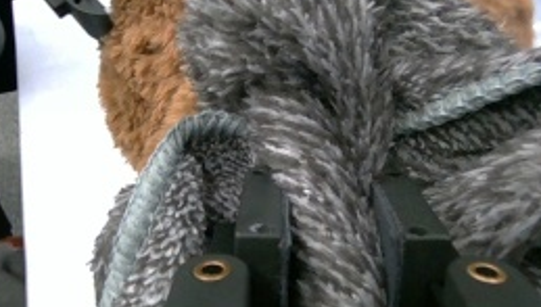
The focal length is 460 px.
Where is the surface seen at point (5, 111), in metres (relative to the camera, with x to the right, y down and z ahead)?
(-0.914, -0.144, 1.577)

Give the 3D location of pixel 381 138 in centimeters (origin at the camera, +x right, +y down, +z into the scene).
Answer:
(2.4, -0.3, 9.9)

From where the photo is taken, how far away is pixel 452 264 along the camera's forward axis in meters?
0.07

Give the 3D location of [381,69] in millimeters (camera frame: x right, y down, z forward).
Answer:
(26, -19, 105)

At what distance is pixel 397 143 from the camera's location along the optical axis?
0.365ft

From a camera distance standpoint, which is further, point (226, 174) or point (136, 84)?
point (136, 84)

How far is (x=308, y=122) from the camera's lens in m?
0.09

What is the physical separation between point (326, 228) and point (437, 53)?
0.204 feet

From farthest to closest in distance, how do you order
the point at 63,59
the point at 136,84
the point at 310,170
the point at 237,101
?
the point at 63,59 → the point at 136,84 → the point at 237,101 → the point at 310,170

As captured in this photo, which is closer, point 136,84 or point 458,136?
point 458,136

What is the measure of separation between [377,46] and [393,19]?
1.5 cm

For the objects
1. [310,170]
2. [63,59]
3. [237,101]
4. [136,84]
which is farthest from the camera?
[63,59]

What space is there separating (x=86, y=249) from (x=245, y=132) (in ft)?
0.58

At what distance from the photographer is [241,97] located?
0.363ft

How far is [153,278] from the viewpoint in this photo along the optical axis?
0.09m

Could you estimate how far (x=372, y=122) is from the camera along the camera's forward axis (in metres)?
0.10

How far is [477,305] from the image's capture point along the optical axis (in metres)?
0.06

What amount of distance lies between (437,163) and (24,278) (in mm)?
327

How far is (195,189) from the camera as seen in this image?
103 mm

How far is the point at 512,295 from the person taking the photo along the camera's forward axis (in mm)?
62

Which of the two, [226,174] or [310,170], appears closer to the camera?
[310,170]

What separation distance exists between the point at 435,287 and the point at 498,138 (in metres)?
0.04
